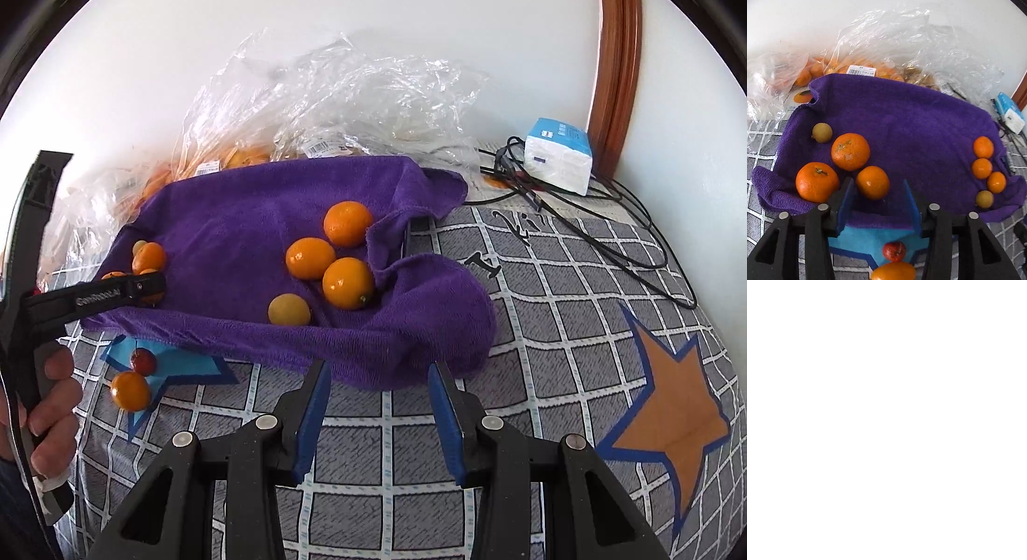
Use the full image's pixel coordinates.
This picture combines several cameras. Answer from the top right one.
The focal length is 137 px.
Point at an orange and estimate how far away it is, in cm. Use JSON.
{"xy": [873, 182], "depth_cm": 11.7}
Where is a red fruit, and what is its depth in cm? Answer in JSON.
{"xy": [894, 251], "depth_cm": 9.7}
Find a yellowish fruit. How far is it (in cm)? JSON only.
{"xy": [822, 132], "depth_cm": 15.2}
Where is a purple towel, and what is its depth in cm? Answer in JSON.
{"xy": [914, 125], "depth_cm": 20.2}
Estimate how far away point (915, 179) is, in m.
0.154
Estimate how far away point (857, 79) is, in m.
0.202
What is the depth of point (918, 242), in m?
0.117
